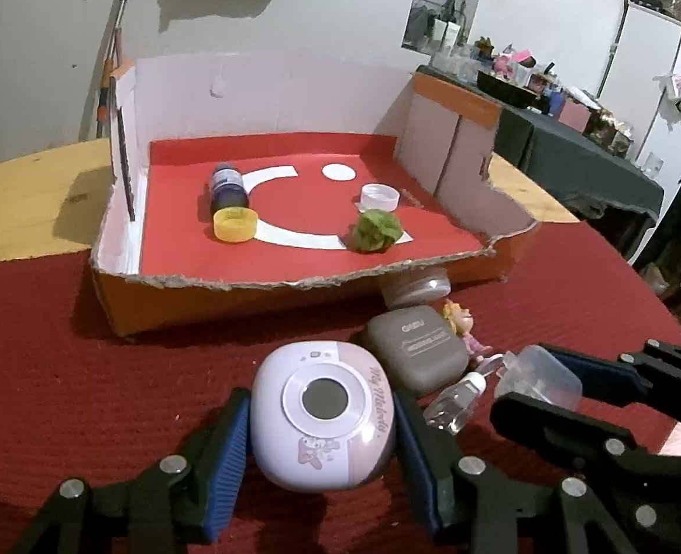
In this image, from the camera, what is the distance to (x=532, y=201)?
43.8cm

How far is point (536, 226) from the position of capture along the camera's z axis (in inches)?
9.03

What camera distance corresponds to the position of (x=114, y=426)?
0.127 metres

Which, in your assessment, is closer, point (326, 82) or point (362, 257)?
point (362, 257)

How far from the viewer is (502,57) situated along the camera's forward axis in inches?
47.12

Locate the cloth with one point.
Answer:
(0, 398)

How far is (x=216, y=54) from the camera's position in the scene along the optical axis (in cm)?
25.7

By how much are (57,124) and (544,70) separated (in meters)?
1.982

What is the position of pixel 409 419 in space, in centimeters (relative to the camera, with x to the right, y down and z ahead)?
(2.1, 4.1, 9.7)

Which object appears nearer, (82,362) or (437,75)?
(82,362)

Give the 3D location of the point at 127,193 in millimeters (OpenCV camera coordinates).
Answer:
(-153, -64, 223)

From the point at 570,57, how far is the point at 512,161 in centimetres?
116.3

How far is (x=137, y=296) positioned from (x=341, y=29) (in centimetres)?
133.8

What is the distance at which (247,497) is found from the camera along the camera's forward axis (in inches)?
4.72

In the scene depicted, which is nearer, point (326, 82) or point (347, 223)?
point (347, 223)

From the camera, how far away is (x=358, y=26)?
1107mm

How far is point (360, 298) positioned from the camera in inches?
8.58

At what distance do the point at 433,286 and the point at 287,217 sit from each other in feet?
0.418
